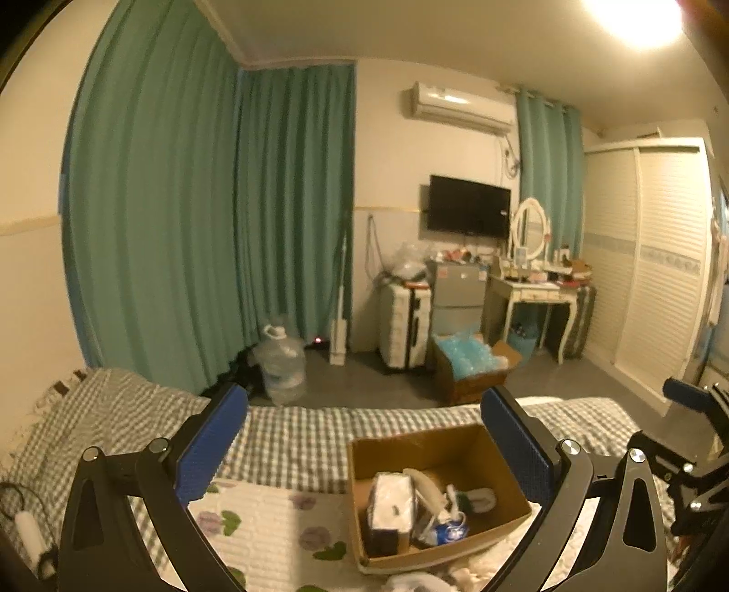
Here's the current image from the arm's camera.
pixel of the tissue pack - x=393, y=501
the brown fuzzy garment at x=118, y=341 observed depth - brown fuzzy garment not found
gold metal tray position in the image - gold metal tray not visible
